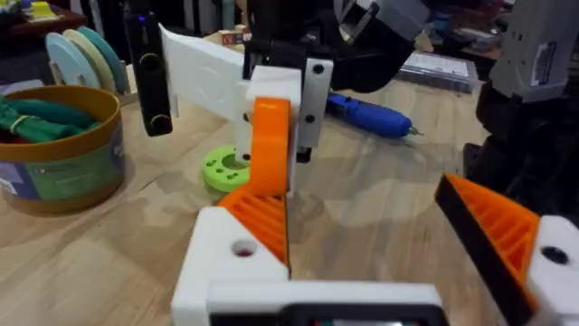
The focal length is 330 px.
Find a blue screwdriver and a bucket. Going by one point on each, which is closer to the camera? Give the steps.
Blue screwdriver: at (371, 112), depth ≈ 55.8 cm
Bucket: at (63, 159), depth ≈ 32.1 cm
Depths: 32.1 < 55.8
Closer: bucket
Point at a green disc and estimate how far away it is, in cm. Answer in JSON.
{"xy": [226, 167], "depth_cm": 44.9}
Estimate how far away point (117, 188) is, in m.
0.406
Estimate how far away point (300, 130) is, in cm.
25.0
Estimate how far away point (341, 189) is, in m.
0.444
